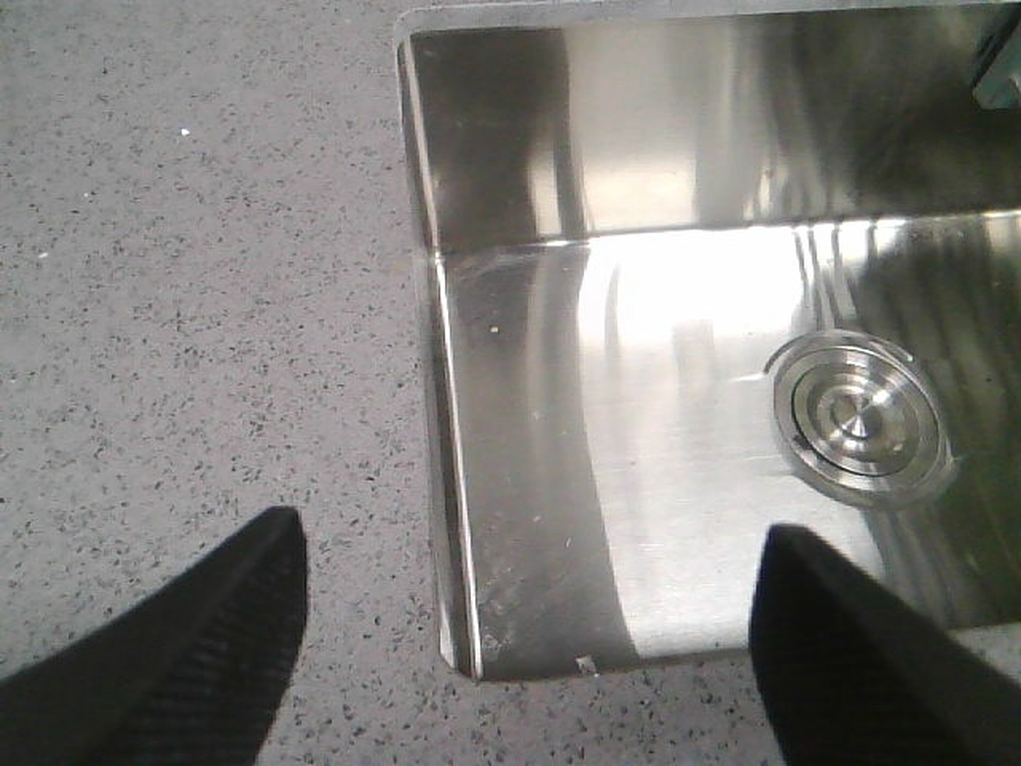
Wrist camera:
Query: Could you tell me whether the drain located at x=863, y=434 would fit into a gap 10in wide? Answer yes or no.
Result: Yes
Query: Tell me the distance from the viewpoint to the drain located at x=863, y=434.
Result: Approximately 20.8in.
